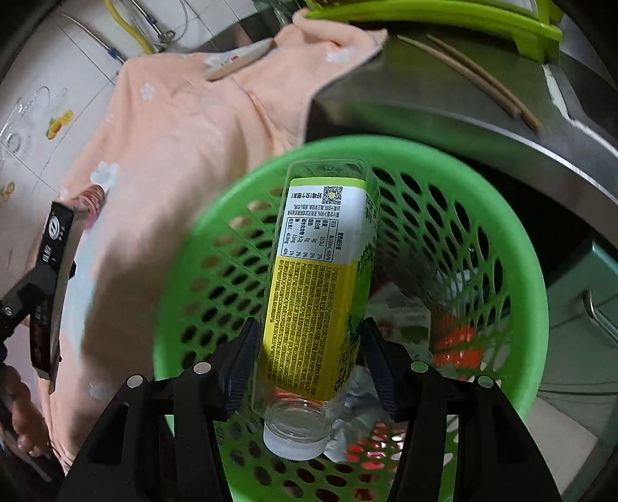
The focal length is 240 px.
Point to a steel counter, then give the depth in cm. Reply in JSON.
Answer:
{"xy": [444, 104], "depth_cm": 10.8}

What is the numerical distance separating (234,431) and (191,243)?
16.3cm

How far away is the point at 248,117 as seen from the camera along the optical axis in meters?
0.20

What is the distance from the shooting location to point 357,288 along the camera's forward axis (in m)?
0.10

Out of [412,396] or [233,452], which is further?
[233,452]

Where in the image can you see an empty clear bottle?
(321, 294)

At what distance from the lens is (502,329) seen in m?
0.10

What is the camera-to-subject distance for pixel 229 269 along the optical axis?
22.4 cm

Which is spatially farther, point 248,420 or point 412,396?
point 248,420

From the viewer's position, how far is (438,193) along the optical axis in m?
0.14

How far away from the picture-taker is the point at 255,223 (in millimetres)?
219

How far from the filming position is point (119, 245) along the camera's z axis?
0.20m

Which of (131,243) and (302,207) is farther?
(131,243)

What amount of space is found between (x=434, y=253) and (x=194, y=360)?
0.23 m

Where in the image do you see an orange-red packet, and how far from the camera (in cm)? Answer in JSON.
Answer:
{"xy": [458, 346], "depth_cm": 16.4}

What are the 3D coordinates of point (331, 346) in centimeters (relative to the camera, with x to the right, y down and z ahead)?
(0.9, 3.3, 9.1)

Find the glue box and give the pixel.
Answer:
(54,241)

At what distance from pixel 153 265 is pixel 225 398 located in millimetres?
189

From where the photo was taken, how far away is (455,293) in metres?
0.18

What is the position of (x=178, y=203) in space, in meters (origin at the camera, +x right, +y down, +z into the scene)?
(-0.123, -0.056, 0.196)

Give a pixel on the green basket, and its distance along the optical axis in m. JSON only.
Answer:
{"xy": [483, 216], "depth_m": 0.110}

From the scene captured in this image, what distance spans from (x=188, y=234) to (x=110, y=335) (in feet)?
0.49
